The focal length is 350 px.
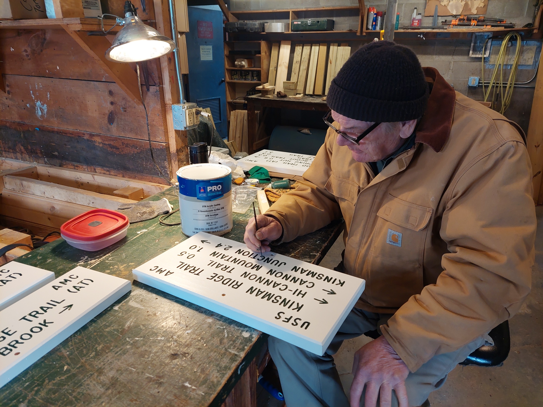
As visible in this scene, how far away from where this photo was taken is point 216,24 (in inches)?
210

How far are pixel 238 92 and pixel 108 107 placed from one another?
4.45 m

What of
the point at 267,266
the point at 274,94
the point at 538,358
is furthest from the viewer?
the point at 274,94

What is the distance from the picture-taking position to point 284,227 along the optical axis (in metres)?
1.08

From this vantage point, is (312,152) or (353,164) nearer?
(353,164)

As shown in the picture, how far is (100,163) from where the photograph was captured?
2.03 meters

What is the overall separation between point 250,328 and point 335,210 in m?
0.64

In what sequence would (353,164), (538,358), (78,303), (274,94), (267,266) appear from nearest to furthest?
(78,303) < (267,266) < (353,164) < (538,358) < (274,94)

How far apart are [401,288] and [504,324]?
14.8 inches

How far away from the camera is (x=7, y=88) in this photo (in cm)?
215

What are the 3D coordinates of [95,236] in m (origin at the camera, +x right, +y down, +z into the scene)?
(-0.51, 0.09, 1.01)

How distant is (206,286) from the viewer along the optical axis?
821 millimetres

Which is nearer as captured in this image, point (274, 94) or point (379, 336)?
point (379, 336)

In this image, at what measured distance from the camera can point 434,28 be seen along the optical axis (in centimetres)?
426

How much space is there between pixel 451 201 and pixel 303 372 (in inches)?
24.7

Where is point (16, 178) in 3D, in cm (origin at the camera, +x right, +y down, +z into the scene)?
(-144, -14, 198)

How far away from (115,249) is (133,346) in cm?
44

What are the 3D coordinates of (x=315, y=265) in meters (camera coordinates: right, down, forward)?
(0.12, 0.16, 0.93)

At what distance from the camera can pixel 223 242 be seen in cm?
103

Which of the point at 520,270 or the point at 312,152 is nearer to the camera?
the point at 520,270

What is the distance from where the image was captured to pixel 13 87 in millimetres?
2117

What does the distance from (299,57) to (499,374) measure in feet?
15.5

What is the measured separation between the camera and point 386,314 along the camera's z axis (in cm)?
110
